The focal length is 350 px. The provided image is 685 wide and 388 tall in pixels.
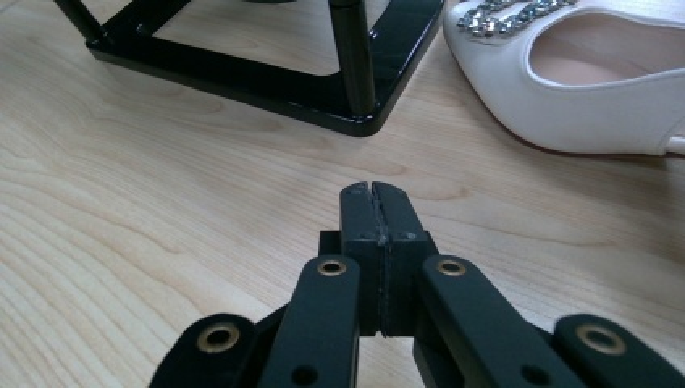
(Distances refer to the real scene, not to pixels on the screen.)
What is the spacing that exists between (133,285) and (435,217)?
0.517ft

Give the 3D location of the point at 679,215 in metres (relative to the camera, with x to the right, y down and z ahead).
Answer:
(0.150, 0.010, 0.155)

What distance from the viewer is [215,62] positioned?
249 mm

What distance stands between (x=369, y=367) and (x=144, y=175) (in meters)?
0.175

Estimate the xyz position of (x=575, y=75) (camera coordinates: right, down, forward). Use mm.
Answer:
(139, -70, 206)

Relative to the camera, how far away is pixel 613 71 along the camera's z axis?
195 millimetres

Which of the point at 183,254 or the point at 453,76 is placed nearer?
the point at 183,254

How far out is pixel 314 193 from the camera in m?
0.192

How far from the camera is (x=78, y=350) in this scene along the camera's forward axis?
167 mm

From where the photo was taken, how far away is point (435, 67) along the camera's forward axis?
9.00 inches

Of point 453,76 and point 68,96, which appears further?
point 68,96

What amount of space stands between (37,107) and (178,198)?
0.175 m

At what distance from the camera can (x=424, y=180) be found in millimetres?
185

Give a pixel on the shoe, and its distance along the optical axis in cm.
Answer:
(596, 89), 14.4 cm

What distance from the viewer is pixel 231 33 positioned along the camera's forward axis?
28.6 cm

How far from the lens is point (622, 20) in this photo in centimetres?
17.2

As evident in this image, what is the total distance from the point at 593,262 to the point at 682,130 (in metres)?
0.060

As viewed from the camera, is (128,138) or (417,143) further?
(128,138)
